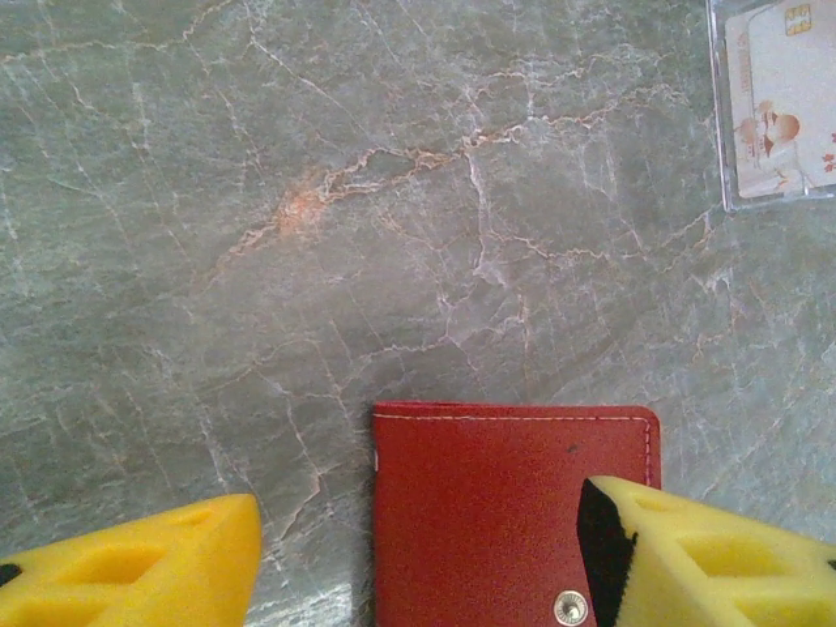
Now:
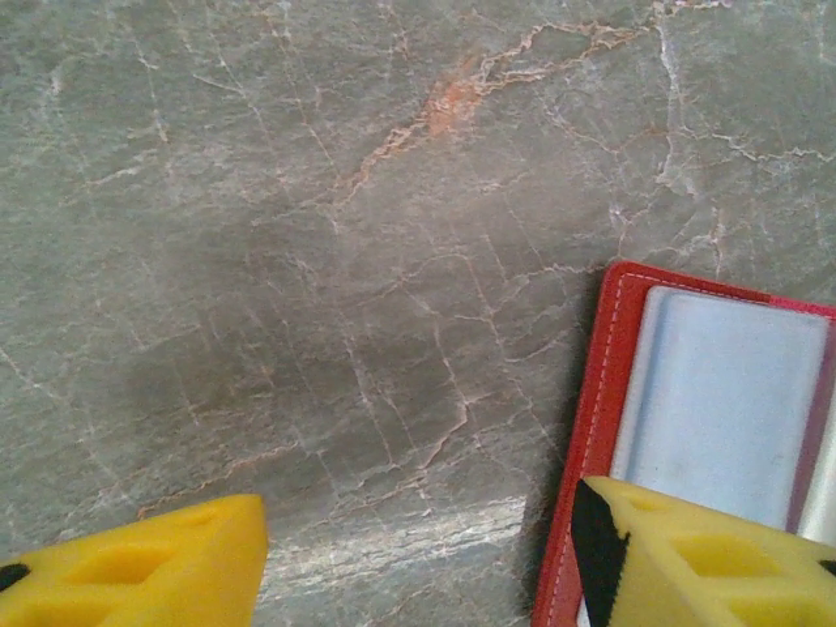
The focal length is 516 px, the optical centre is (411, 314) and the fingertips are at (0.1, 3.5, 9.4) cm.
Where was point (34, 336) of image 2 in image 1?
out of view
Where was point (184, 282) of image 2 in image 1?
[31, 375]
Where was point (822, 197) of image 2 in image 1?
[597, 285]
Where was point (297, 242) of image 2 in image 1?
[153, 332]
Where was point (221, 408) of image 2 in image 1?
[66, 501]
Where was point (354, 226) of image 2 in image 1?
[210, 316]
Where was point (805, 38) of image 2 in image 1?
[573, 168]
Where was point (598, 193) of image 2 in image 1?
[427, 284]
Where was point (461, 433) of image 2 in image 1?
[315, 502]
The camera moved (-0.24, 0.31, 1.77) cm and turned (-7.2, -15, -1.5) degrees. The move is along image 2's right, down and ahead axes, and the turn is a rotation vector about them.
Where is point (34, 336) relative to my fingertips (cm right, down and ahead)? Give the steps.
Same point in image 1: out of view, so can't triangulate
Estimated depth ≈ 10.1 cm
Right of the camera = (x − centre x) × depth ÷ focal length = (34 − 411) × 10.1 ÷ 516 = -7.4 cm
Down from the camera = (y − centre y) × depth ÷ focal length = (336 − 314) × 10.1 ÷ 516 = 0.4 cm
From the fingertips = (right, down, depth) − fingertips = (-7.4, 0.4, 10.1) − (0.1, 3.5, 9.4) = (-7.5, -3.1, 0.7) cm
If I closed now, would that point be between the fingertips? no
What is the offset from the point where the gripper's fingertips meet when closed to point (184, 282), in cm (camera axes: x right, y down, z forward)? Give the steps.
Same point in image 1: (31, 375)
Lens distortion: small, but there's too little parallax to triangulate reliably
Estimated depth ≈ 10.8 cm
Right of the camera = (x − centre x) × depth ÷ focal length = (184 − 411) × 10.8 ÷ 516 = -4.8 cm
Down from the camera = (y − centre y) × depth ÷ focal length = (282 − 314) × 10.8 ÷ 516 = -0.7 cm
From the fingertips = (right, down, depth) − fingertips = (-4.8, -0.7, 10.8) − (0.1, 3.5, 9.4) = (-4.9, -4.2, 1.4) cm
If I closed now, would that point be between the fingertips? no
